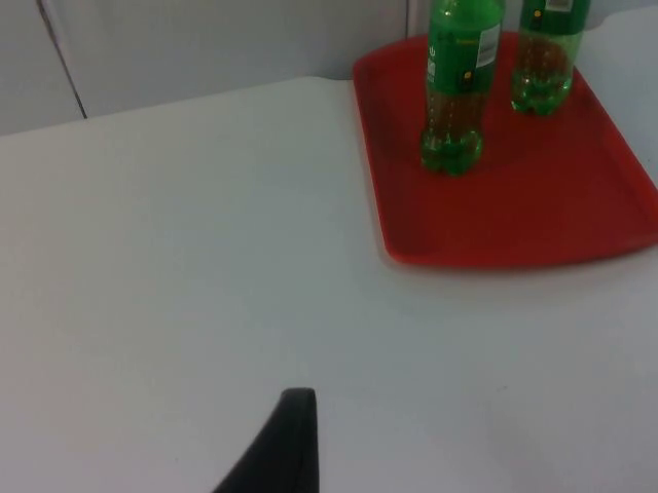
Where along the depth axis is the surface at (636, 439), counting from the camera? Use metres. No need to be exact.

0.43 m

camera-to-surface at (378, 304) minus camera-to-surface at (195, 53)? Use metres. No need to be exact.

-0.19 m

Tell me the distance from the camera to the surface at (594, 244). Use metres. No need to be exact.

0.55 m

